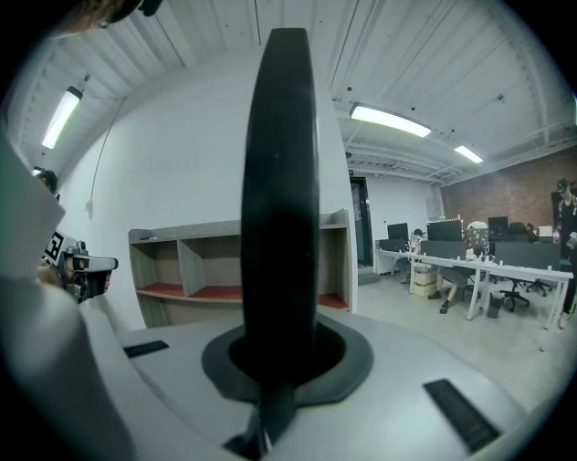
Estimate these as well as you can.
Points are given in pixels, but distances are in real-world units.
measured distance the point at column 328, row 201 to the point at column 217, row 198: 18.0 inches
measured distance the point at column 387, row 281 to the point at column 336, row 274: 120.6 inches
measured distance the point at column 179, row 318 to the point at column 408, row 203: 189.5 inches
